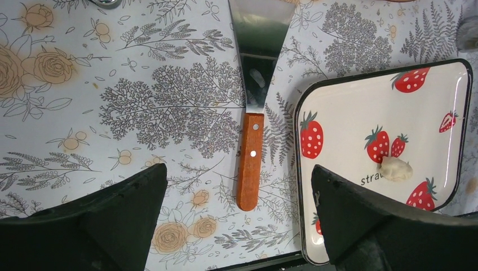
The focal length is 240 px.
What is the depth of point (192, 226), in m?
0.28
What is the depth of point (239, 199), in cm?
28.3
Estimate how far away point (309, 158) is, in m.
0.32
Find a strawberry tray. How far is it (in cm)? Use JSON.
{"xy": [389, 113], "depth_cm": 36.3}
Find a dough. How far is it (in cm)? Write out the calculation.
Location: (395, 169)
Opposite edges: (381, 165), (412, 175)
Size in pixels = sqrt((412 - 381)^2 + (175 - 165)^2) = 33 px
Real size ≈ 4.8 cm
Distance = focal length * real size / size in pixels = 240 * 4.8 / 33 = 34.9 cm
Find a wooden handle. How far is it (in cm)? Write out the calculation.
Location: (253, 130)
Opposite edges: (246, 210), (254, 113)
Size in pixels = sqrt((254 - 246)^2 + (210 - 113)^2) = 97 px
Real size ≈ 11.5 cm
Distance = focal length * real size / size in pixels = 240 * 11.5 / 97 = 28.5 cm
